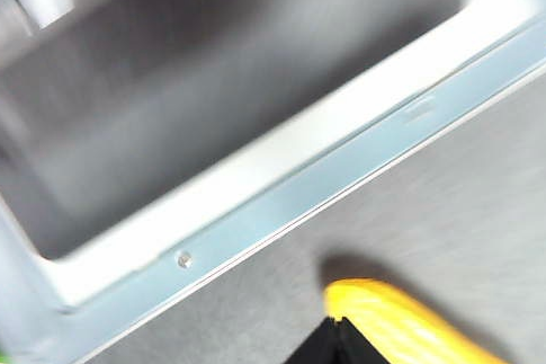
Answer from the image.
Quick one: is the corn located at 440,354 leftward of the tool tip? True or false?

false

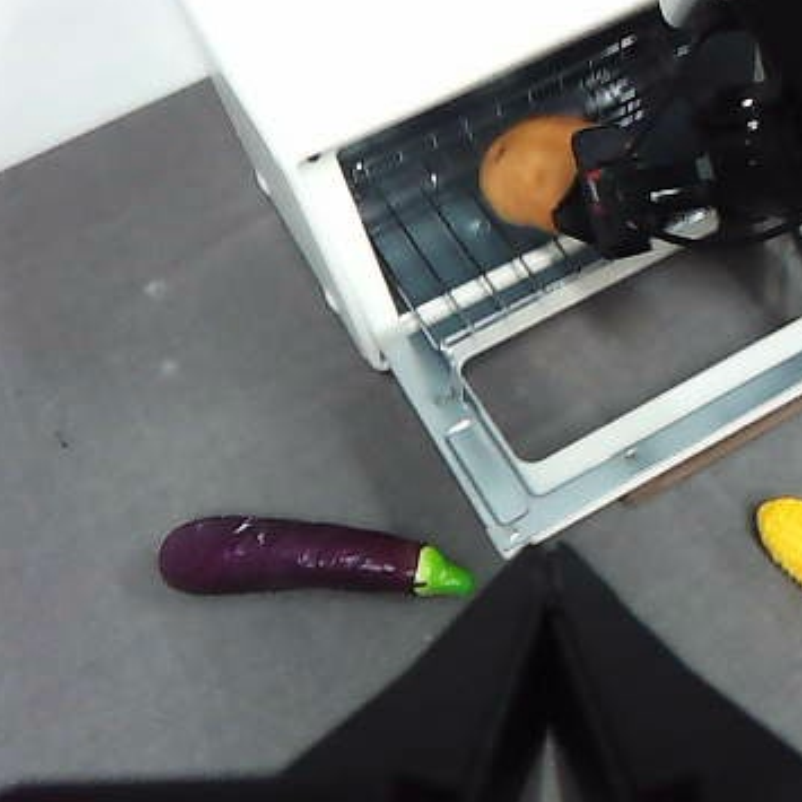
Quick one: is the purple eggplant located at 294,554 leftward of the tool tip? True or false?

true

